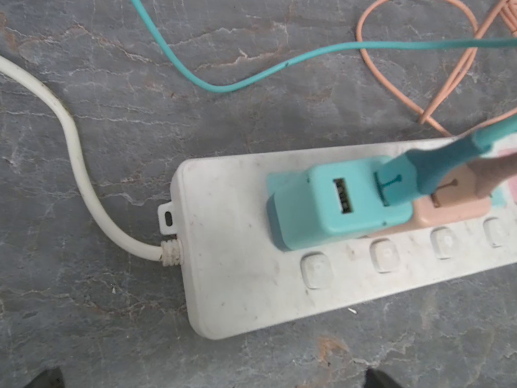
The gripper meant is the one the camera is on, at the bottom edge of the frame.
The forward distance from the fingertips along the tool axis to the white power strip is 5.4 centimetres.
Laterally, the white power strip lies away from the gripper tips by 1.8 centimetres right.
